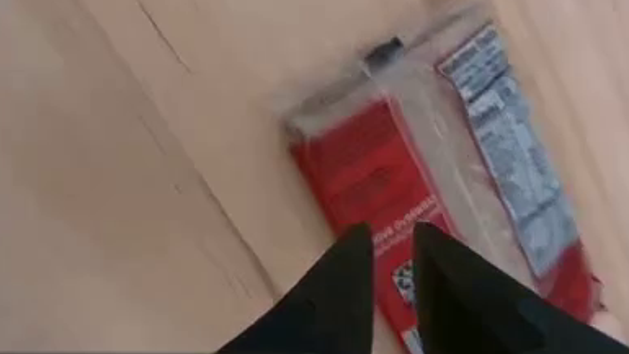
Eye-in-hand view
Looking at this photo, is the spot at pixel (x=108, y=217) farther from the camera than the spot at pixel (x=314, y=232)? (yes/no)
no
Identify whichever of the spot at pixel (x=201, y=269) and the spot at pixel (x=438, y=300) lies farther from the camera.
the spot at pixel (x=201, y=269)
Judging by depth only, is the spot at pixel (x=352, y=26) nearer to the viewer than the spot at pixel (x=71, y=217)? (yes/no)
no
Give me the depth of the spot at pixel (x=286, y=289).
roughly 194 mm
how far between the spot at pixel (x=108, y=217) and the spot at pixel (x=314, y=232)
roughly 70 mm
